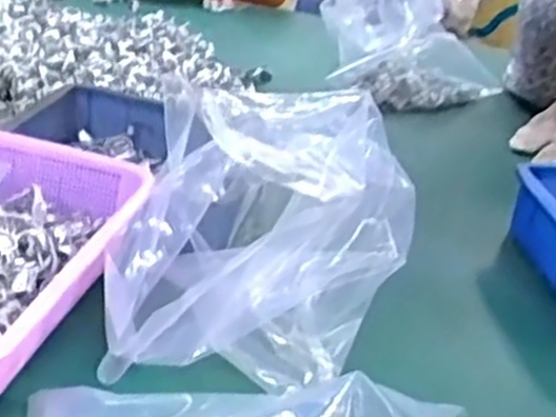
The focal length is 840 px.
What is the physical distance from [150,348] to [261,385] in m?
0.089

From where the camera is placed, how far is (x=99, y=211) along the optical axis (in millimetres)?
736

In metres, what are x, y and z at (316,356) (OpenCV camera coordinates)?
(0.029, 0.111, 0.636)

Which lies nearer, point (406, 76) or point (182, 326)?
point (182, 326)

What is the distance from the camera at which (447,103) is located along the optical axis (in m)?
1.112

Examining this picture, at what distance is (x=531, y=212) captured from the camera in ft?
2.631

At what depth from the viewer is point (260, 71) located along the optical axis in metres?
1.120

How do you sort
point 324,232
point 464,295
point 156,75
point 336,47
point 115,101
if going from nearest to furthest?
point 324,232
point 464,295
point 115,101
point 156,75
point 336,47

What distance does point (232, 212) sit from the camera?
28.43 inches

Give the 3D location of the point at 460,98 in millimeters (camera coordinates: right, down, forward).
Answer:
(236, -143, 1121)

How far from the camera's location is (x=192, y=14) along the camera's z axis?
1329 millimetres

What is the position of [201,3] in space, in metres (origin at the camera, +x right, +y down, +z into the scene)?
(-0.121, -0.325, 1.338)

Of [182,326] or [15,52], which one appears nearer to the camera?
[182,326]

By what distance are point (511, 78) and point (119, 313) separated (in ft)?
2.357

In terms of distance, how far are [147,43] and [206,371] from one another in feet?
2.003

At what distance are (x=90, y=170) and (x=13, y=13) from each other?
1.870 feet

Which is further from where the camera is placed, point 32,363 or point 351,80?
point 351,80

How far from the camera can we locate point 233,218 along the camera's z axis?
71.7 cm

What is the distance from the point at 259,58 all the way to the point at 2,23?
0.363 metres

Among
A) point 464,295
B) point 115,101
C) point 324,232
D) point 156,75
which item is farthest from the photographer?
point 156,75

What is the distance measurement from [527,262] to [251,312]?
1.034ft

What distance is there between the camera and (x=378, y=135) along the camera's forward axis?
61.9cm

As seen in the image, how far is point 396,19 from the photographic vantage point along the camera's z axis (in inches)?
41.68
